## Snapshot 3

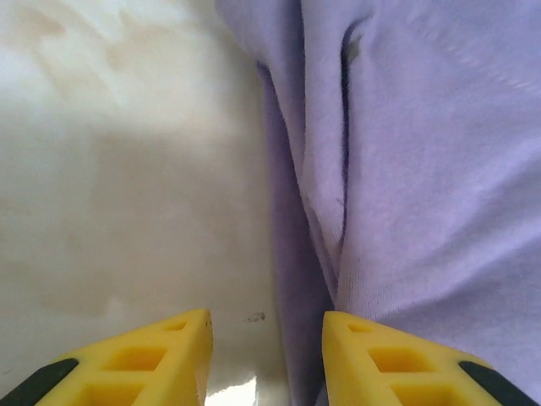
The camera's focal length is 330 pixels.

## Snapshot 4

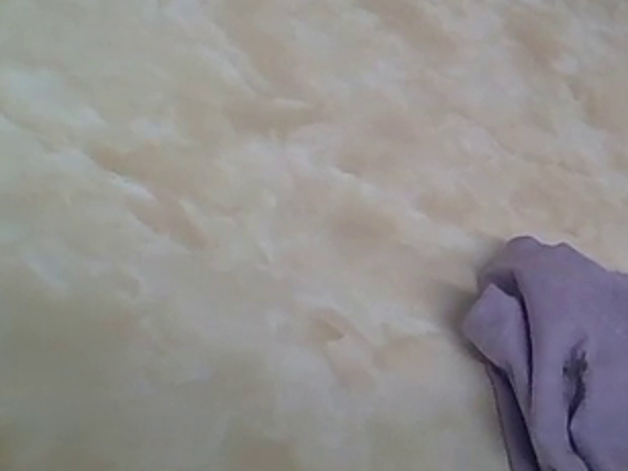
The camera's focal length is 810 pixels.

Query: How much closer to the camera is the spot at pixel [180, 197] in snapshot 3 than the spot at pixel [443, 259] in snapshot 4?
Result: 21.1 centimetres.
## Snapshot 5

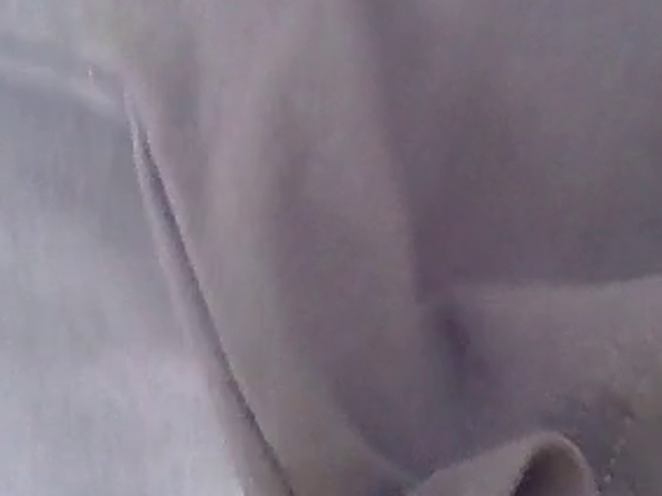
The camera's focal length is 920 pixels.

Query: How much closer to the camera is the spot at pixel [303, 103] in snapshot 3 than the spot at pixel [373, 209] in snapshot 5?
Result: 4.7 centimetres.
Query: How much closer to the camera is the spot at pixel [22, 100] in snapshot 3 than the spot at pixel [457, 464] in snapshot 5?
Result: 5.3 centimetres.
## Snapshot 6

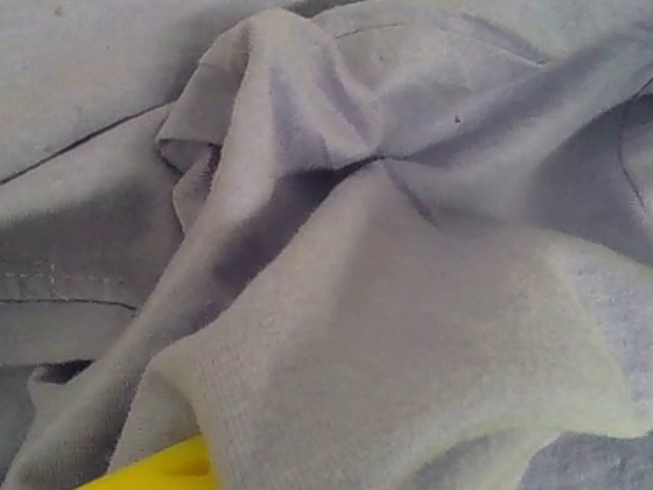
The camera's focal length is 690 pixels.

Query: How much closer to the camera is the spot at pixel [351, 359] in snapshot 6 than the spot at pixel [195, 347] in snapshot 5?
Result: 7.9 centimetres.
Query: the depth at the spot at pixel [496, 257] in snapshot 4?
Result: Around 32.5 centimetres.
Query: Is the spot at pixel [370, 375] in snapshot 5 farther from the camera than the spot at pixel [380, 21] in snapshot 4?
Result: No.
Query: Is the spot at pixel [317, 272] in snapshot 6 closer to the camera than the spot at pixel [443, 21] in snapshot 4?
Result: Yes.
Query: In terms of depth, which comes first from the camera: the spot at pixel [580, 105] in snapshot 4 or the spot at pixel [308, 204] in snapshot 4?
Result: The spot at pixel [308, 204] in snapshot 4.
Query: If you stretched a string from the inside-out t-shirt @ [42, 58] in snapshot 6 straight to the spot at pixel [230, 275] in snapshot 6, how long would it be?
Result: Around 6.8 centimetres.
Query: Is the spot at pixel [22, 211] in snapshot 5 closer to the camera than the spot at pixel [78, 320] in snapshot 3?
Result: No.
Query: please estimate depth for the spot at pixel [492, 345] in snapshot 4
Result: Around 28.0 centimetres.
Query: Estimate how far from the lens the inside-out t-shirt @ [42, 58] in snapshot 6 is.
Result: Around 14.9 centimetres.
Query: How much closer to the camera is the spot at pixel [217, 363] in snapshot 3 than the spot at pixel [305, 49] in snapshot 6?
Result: 3.8 centimetres.
